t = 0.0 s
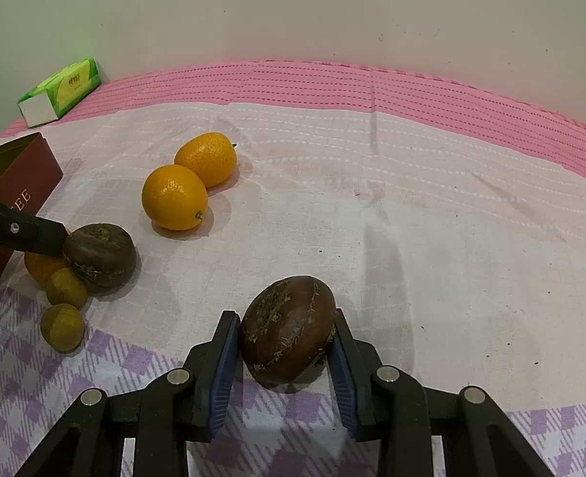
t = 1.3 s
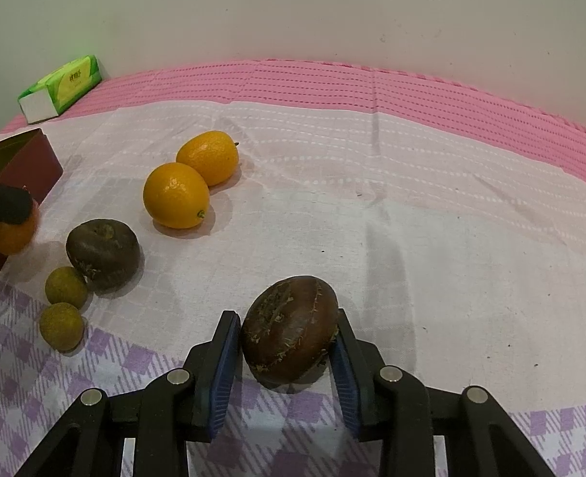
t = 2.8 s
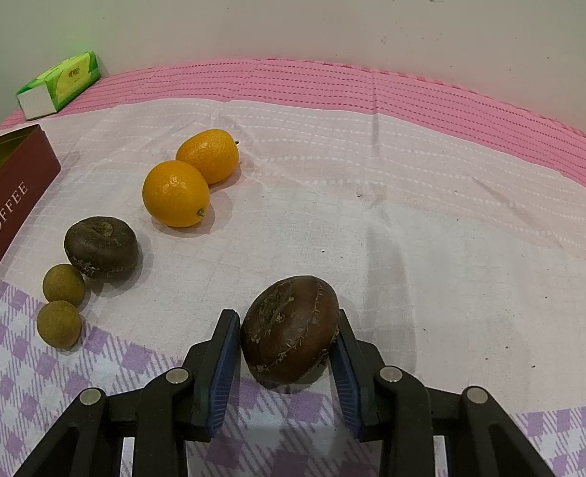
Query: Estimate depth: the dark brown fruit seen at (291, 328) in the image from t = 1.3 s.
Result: 0.094 m
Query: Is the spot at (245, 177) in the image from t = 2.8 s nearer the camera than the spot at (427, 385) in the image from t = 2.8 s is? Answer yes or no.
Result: No
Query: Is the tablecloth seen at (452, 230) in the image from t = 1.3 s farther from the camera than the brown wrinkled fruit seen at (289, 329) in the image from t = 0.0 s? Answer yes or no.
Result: Yes
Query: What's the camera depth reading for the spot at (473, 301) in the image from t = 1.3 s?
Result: 0.129 m
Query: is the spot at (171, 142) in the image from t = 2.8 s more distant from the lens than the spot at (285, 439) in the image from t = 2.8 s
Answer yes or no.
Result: Yes
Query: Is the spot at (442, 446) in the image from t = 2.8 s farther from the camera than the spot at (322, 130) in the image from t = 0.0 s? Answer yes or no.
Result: No
